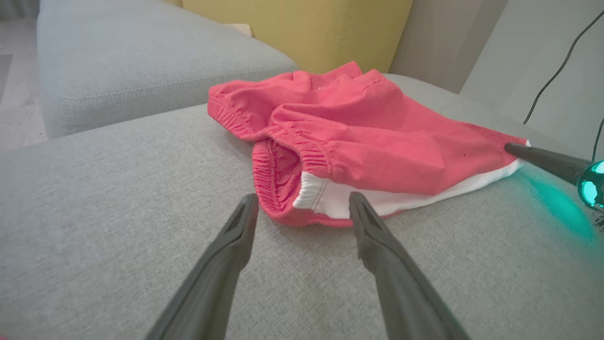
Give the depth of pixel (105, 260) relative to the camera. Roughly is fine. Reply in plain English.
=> Seen from the camera, pixel (105, 260) lies at a depth of 5 in.
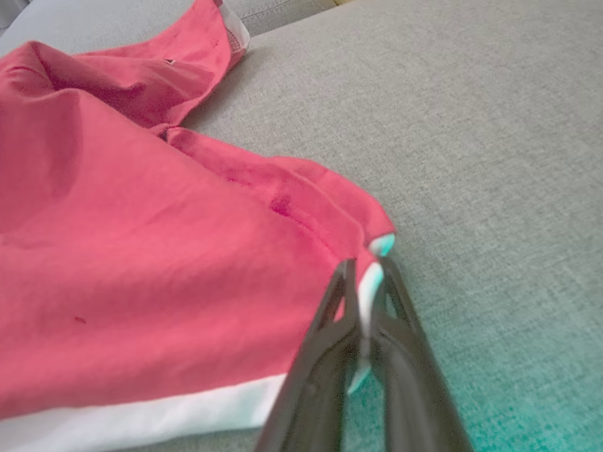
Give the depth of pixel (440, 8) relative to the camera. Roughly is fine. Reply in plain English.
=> Seen from the camera, pixel (440, 8) lies at a depth of 10 in.
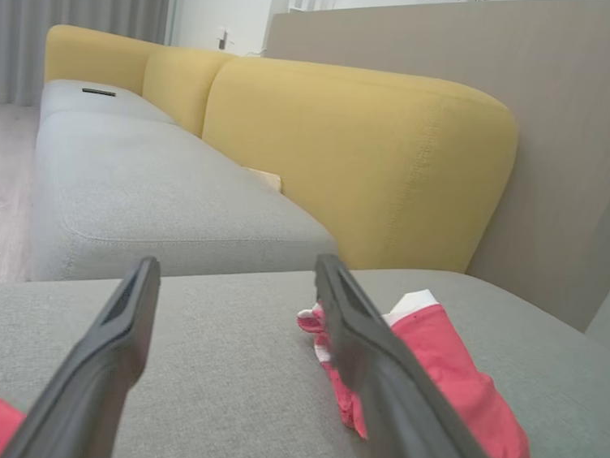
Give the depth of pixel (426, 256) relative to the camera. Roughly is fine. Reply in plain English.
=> Seen from the camera, pixel (426, 256) lies at a depth of 36 in.
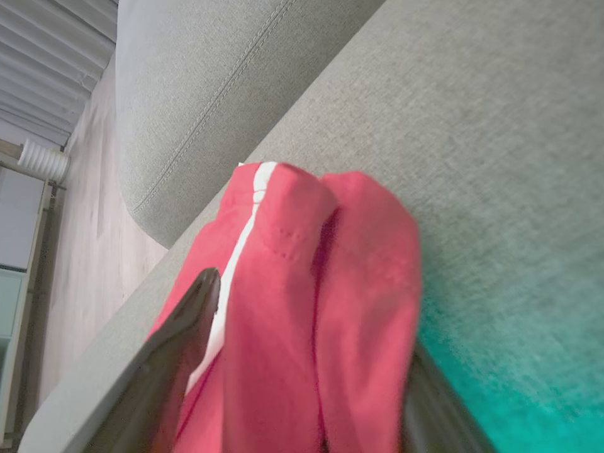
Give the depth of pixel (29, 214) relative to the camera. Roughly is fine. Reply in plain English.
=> Seen from the camera, pixel (29, 214) lies at a depth of 83 in.
